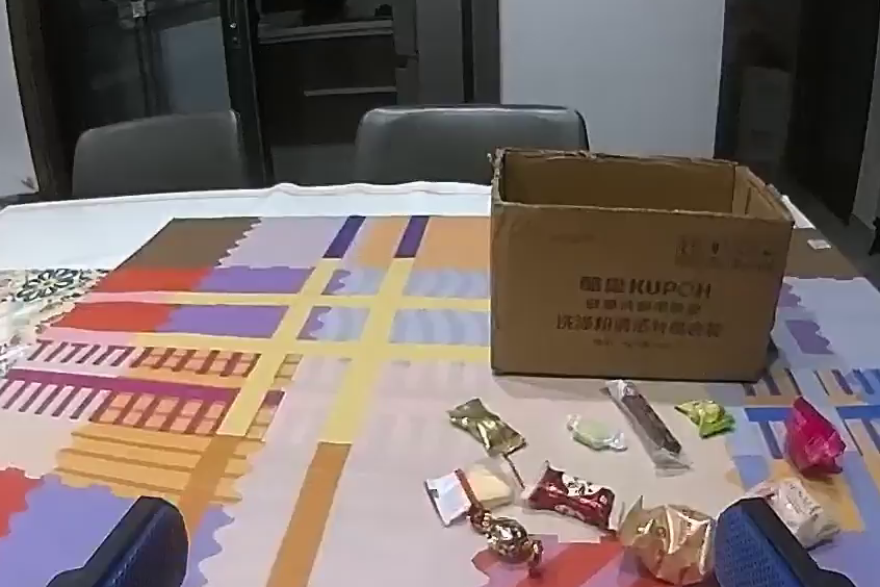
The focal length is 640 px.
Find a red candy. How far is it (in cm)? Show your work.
Location: (570, 496)
Endpoints: (533, 485), (613, 509)
Apparent span = sqrt((613 - 533)^2 + (509 - 485)^2) = 84 px
Real span: about 5.3 cm
Distance = focal length * real span / apparent span = 640 * 5.3 / 84 = 40.4 cm
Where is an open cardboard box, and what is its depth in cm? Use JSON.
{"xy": [641, 278], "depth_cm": 46.4}
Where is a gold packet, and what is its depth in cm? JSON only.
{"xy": [672, 543], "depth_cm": 33.3}
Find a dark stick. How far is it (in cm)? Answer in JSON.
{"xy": [648, 424], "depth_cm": 43.9}
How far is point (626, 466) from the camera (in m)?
0.431
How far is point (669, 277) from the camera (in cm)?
46.1
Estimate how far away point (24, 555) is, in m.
0.355
